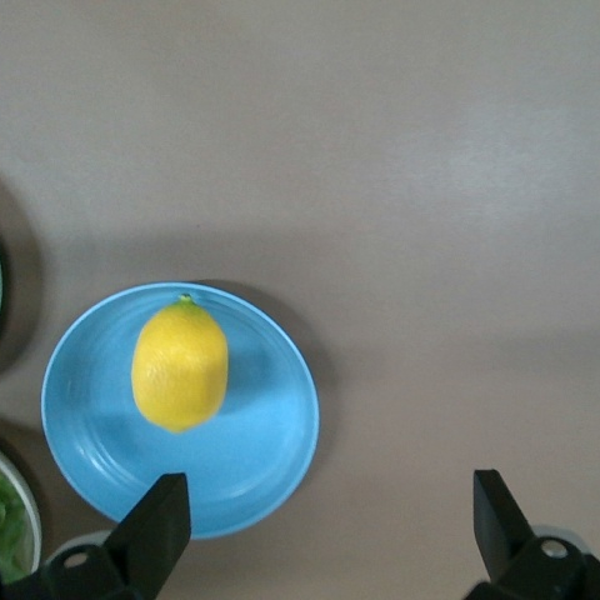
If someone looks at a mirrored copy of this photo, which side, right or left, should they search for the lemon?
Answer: Right.
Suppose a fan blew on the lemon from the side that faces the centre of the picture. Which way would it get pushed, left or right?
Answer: Left.
